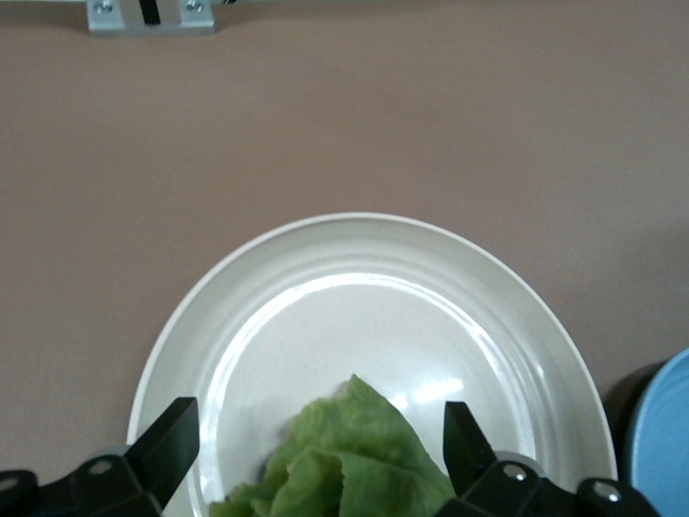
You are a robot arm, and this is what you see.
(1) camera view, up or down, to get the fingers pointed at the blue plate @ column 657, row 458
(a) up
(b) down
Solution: (b)
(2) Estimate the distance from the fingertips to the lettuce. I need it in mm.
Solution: 20mm.
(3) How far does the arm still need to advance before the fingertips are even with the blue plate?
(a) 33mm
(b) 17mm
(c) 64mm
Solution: (a)
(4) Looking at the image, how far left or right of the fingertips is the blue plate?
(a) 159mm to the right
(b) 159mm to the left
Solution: (a)
